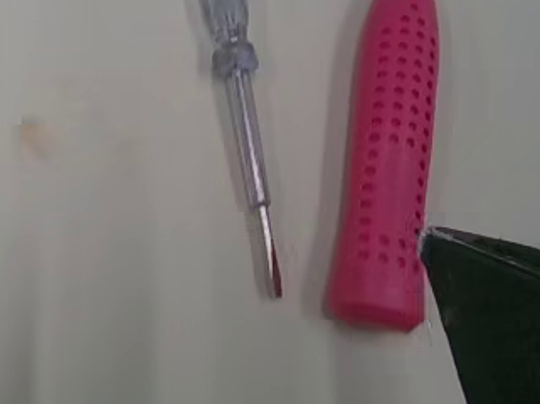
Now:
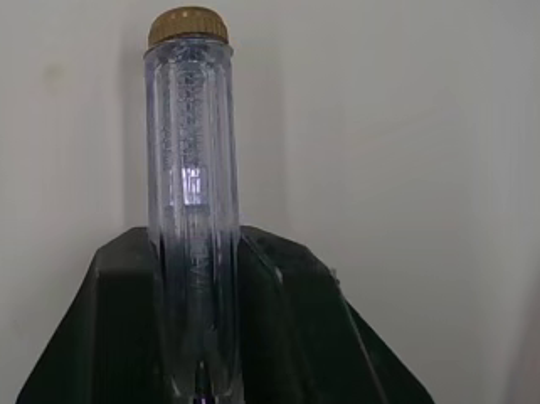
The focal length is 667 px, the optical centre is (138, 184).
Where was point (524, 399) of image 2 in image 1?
[349, 53]
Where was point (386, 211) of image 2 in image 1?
out of view
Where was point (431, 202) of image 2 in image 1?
out of view
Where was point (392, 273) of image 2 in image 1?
out of view
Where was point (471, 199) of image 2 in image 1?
out of view
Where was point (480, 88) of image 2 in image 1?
out of view
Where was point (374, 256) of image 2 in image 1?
out of view
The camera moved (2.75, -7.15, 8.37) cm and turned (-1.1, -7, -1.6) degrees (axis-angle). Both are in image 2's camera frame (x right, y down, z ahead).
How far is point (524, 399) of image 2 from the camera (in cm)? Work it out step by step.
Same point in image 1: (349, 53)
Lens distortion: small
With the camera's turn undone = (349, 53) rotated by (1.1, 7, 1.6) degrees = (448, 40)
Shift in y = 40 - 399 = -359 px
Pixels from centre = 40 - 184 = -144 px
Depth = (focal length · move down - pixels from centre · move ahead) / shift = (667 · (-7.15) - (-144) · 8.37) / (-359) = (-4769.05 - (-1205.28)) / (-359) = -3563.77 / (-359) = 9.9 cm
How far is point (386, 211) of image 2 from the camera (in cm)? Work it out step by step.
Same point in image 1: out of view, so can't triangulate
Estimated depth ≈ 10.4 cm
